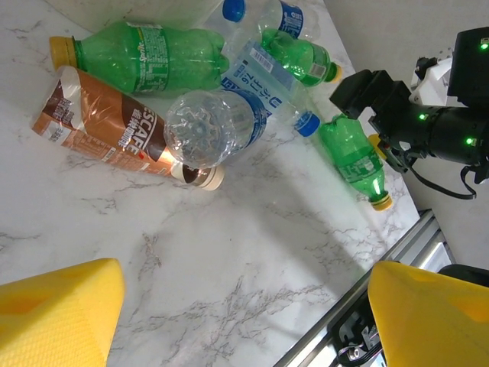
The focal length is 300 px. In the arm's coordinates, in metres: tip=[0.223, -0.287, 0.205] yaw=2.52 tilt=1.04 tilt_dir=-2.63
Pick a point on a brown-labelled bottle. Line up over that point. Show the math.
Brown-labelled bottle: pixel (108, 126)
Where the gripper would land: (106, 288)
Offset right in the picture ≈ -0.032 m
Offset up in the picture ≈ 0.113 m
Picture right, in the arm's axes = (cos(yaw), sin(yaw)) = (cos(2.52), sin(2.52)) = (-0.813, 0.582)
Picture up, in the arm's axes = (-sin(yaw), cos(yaw)) = (-0.582, -0.813)
Move = offset right · picture right + offset up · picture up = -0.032 · (-0.813, 0.582) + 0.113 · (-0.582, -0.813) = (-0.040, -0.110) m
Target = tip + move = (0.223, -0.287) + (-0.040, -0.110) = (0.183, -0.397) m
Distance to move = √((-0.040)² + (-0.110)²) = 0.117 m
Lined up before moving (within 0.02 m)? 0.117 ≥ 0.02, so no
